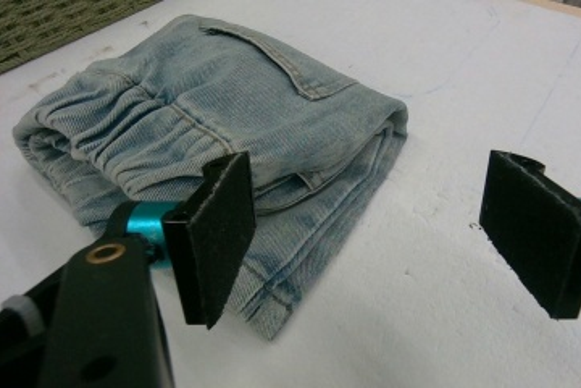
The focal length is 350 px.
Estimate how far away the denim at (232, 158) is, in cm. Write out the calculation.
True size ≈ 16.7 cm
Opposite edges: (87, 69), (348, 229)
Size in pixels = √((348 - 87)² + (229 - 69)²) = 306 px
Depth = focal length × true size / size in pixels = 350 × 16.7 / 306 = 19.1 cm
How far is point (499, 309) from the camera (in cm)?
16.8
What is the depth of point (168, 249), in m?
0.07
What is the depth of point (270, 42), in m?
0.21
